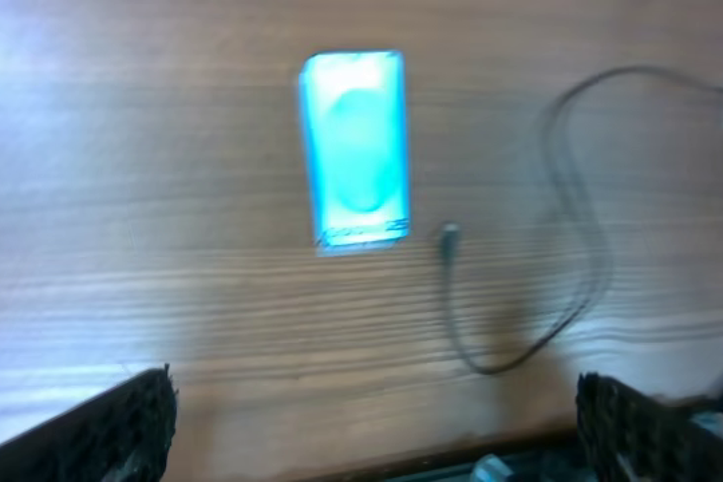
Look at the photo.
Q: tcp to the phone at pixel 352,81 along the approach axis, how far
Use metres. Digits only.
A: 0.269
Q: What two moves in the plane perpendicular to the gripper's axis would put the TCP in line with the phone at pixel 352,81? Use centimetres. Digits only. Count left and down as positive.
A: +2.4, -3.9
